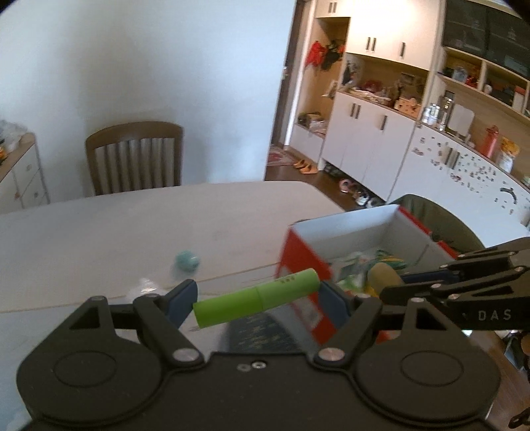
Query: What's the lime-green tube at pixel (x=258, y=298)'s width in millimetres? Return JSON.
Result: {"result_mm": 16}
